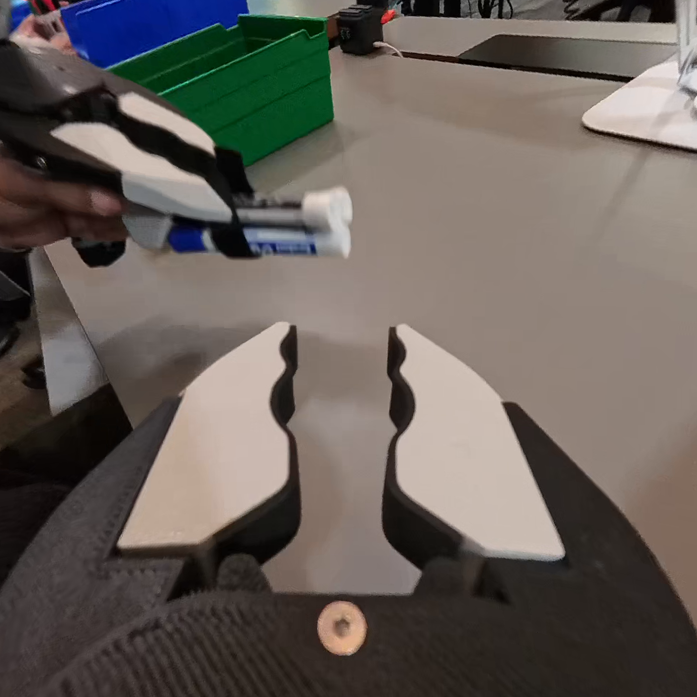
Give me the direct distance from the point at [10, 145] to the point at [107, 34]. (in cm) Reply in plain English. The distance of the point at [10, 145] from the point at [107, 34] is about 60.5 cm.
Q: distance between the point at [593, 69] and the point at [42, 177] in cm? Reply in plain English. From the point at [593, 69] to the point at [42, 177] it is 56.9 cm.
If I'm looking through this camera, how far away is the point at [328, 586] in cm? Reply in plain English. From the lens, the point at [328, 586] is about 17.9 cm away.
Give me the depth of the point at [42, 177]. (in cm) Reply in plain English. The range from the camera to the point at [42, 177] is 21.9 cm.
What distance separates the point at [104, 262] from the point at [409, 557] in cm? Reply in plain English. From the point at [104, 262] to the point at [409, 557] it is 31.3 cm.
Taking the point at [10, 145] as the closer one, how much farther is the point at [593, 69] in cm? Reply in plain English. The depth of the point at [593, 69] exceeds that of the point at [10, 145] by 27.5 cm.
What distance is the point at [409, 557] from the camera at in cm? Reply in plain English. The range from the camera to the point at [409, 557] is 7.6 cm.
